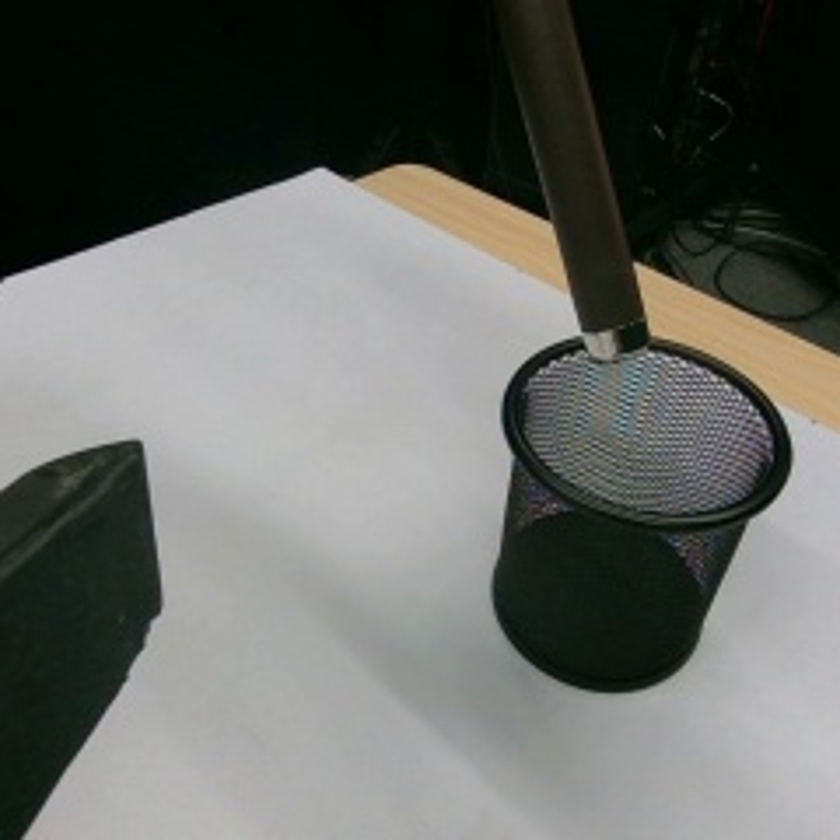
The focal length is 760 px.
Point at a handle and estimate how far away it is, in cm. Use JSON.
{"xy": [579, 229], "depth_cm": 21.2}
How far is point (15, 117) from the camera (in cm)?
78.9
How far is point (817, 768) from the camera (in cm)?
25.7
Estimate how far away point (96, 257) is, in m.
0.482
